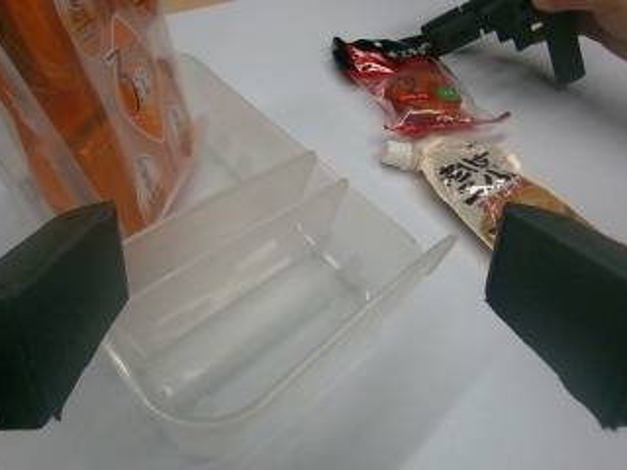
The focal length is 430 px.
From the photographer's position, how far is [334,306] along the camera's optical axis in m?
0.240

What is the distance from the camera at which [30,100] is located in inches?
5.10

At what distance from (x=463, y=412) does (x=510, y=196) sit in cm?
15.7

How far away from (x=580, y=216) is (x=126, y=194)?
0.290m

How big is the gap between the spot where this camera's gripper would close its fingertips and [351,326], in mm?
34

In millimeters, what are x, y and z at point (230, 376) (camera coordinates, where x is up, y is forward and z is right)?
(-69, 204, -41)

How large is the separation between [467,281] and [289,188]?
12.8cm

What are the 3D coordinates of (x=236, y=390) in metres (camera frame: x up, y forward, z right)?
(-0.074, 0.200, -0.037)

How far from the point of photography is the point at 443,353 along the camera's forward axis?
23.5cm

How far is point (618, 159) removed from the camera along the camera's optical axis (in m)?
0.385

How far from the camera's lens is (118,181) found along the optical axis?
6.81 inches

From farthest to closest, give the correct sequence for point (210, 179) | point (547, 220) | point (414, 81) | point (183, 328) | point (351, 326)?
point (414, 81)
point (210, 179)
point (183, 328)
point (351, 326)
point (547, 220)

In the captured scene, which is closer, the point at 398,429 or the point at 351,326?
the point at 351,326

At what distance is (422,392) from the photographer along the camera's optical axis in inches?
8.59

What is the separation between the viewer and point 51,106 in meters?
0.141

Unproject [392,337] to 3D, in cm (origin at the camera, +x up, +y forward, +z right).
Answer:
(-5.6, 23.5, 4.2)

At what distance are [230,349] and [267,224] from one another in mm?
70

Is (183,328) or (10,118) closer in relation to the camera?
(10,118)

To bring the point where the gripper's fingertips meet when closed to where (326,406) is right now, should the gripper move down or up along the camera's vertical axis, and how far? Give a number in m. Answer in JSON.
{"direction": "down", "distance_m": 0.080}

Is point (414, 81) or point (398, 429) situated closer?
point (398, 429)

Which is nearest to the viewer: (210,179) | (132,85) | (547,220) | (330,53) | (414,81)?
(547,220)

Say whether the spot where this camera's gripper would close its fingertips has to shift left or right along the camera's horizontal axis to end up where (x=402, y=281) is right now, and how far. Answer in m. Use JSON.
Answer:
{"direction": "right", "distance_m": 0.029}

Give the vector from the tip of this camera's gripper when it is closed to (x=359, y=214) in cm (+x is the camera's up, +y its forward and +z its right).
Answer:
(1.3, 11.3, 2.3)

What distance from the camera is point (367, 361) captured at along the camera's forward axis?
0.223 m

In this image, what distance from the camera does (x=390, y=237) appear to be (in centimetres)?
21.8

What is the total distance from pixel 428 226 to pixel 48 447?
0.804ft

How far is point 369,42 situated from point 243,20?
0.130 m
